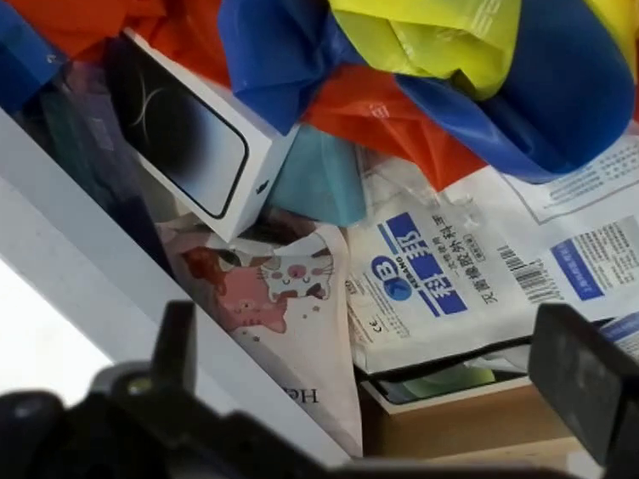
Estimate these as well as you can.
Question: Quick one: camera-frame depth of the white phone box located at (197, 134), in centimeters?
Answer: about 38.5 centimeters

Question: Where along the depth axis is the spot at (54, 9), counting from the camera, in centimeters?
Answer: about 35.1 centimeters

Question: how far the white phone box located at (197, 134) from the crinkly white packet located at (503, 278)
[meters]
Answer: about 0.210 meters

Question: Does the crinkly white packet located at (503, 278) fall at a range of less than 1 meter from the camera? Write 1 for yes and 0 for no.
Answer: 1

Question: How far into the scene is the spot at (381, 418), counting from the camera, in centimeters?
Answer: about 51.8 centimeters

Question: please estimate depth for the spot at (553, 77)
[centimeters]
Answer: about 30.9 centimeters

